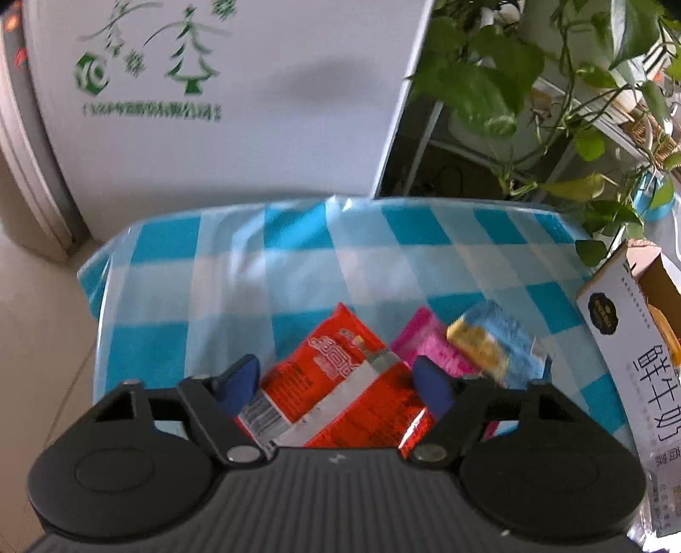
Seen from the camera, the light blue packet located at [498, 345] lies at a depth of 7.1in.
Seen from the camera, the white fridge located at [213, 106] lies at a depth of 9.4in.
Seen from the camera, the blue checked tablecloth located at [298, 264] lies at a depth of 9.0in.
Seen from the camera, the red snack packet located at [341, 383] lies at a depth of 5.4in.
Seen from the camera, the pink packet located at [430, 345] lies at a depth of 7.2in.
Seen from the camera, point [381, 157] lies at a depth of 10.0in.
The distance from the camera to point [306, 191] comes out to 11.7in.
